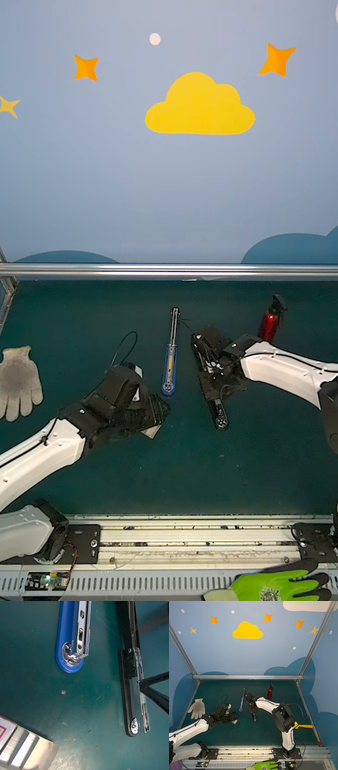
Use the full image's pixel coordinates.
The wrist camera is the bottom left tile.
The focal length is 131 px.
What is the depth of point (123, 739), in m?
0.245
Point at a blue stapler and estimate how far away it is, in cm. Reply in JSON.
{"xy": [68, 625], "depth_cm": 16.2}
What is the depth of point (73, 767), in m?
0.183
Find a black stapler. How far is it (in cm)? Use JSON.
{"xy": [126, 688], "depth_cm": 23.5}
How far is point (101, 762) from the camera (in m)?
0.214
